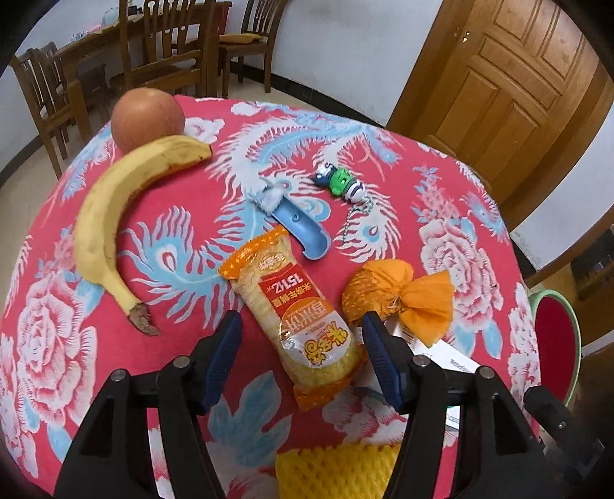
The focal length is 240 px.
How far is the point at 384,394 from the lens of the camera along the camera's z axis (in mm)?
74

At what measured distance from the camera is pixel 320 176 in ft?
0.61

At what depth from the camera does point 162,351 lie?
0.350ft

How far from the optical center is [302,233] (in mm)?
157

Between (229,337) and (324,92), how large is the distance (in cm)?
166.5

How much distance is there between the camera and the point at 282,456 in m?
0.09

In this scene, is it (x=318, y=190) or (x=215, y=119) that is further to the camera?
(x=215, y=119)

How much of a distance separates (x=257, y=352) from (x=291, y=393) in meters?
0.03

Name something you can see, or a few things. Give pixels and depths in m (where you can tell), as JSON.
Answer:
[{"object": "wooden door", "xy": [510, 77]}, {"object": "yellow foam net", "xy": [338, 472]}, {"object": "crumpled orange wrapper", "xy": [399, 296], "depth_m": 0.128}, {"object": "small keychain toy", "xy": [342, 184], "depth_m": 0.182}, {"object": "red flowered tablecloth", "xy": [384, 215], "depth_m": 0.195}, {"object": "apple", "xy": [148, 115], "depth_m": 0.139}]

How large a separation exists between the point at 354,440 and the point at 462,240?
209 millimetres

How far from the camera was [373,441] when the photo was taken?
0.10m

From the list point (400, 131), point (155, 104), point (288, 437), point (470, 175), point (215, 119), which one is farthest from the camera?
point (400, 131)

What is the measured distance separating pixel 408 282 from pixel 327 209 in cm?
8.5

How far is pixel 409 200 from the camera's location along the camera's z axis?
21.6 cm

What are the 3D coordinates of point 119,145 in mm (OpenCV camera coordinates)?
(-169, -99, 147)

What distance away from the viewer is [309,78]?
1.30 meters

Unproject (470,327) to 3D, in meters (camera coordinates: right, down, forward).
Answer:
(0.138, 0.061, 0.155)

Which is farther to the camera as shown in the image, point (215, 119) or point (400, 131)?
point (400, 131)
